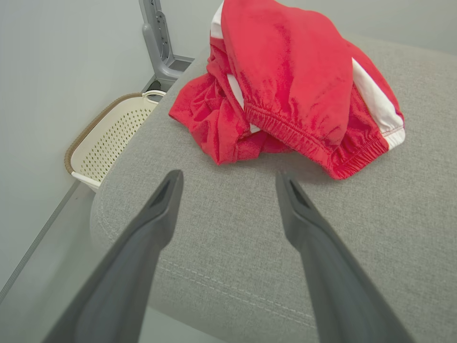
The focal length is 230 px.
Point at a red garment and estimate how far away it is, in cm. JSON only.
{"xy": [293, 87], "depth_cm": 19.4}
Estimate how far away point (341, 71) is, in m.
0.207
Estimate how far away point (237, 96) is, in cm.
23.5
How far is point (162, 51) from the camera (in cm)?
90.5
